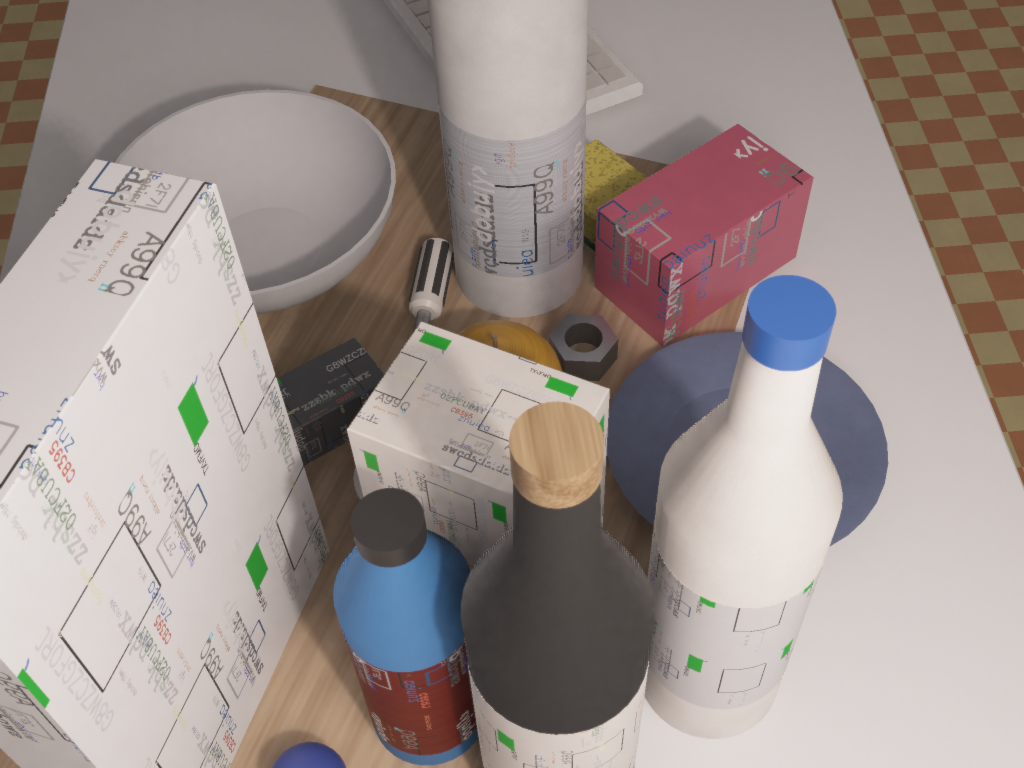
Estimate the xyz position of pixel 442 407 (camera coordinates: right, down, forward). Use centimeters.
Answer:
(-3.1, 1.1, 54.0)

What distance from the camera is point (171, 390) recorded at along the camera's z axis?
0.473m

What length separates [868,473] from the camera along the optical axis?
0.705m

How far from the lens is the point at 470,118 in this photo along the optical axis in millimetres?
678

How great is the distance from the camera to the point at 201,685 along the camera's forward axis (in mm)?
566

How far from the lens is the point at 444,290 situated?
804 mm

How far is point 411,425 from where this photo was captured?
0.534 meters

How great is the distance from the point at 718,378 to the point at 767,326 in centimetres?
35.5

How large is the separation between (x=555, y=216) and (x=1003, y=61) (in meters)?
1.492

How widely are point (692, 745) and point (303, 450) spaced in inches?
11.19

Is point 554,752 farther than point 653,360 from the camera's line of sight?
No

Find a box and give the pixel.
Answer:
[700, 232]

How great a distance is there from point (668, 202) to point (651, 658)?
299mm

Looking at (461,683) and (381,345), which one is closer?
(461,683)

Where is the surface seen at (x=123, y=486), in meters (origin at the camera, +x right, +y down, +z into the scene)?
(-0.147, 0.039, 0.454)

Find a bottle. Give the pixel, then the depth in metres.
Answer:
(407, 629), 0.508 metres

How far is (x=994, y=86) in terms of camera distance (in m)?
1.911

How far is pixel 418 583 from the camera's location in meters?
0.500

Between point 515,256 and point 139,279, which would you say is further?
point 515,256
